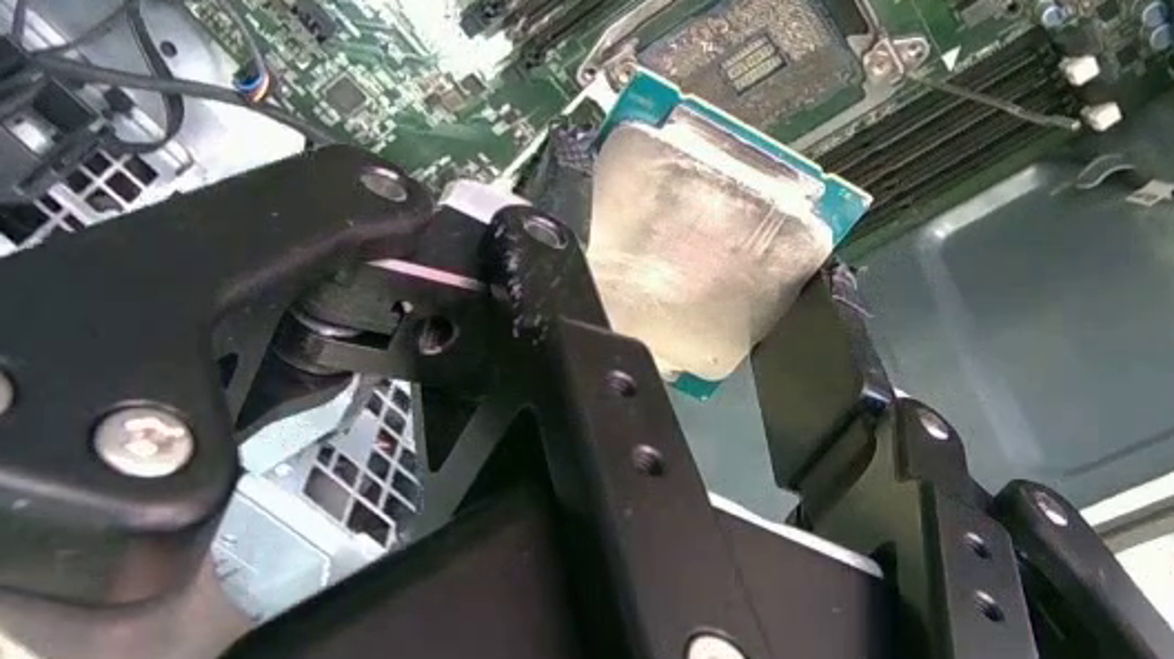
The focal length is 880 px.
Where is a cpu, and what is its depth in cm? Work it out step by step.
Position in the image: (693, 242)
Endpoints: (590, 184), (792, 301)
Size in pixels = sqrt((792 - 590)^2 + (301 - 184)^2) = 233 px
Actual size: about 4.0 cm
Distance from the camera = focal length * actual size / size in pixels = 880 * 4.0 / 233 = 15.1 cm
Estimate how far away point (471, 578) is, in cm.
6.7
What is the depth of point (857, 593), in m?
0.087
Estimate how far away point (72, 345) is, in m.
0.063
